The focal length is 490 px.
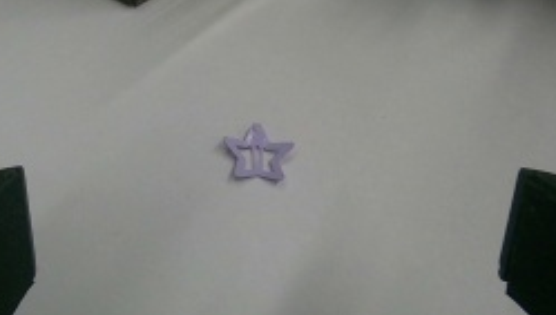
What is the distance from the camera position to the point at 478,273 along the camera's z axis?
18.5 centimetres

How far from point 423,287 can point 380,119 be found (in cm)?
8.2

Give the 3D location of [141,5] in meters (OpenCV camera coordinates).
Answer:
(-0.073, -0.081, 0.250)

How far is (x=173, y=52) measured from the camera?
23.0cm

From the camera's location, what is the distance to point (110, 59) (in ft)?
0.718

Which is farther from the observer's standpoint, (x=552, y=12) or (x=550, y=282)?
(x=552, y=12)

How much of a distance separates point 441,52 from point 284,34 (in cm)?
8.6

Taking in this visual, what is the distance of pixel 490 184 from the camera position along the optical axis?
0.216 m

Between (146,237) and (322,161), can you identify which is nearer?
(146,237)

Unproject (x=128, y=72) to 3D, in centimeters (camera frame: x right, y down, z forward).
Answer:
(-6.9, -3.9, 21.5)

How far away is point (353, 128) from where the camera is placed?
0.221 metres

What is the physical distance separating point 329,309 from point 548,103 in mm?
173

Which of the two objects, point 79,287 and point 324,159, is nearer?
point 79,287

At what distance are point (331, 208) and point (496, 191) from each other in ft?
0.246

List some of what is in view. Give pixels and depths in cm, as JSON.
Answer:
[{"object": "small purple star-shaped clip", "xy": [257, 155], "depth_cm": 19.8}]

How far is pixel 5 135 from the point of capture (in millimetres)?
180

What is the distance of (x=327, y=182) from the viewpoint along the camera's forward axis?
0.197m

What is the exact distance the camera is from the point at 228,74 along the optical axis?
0.228 meters
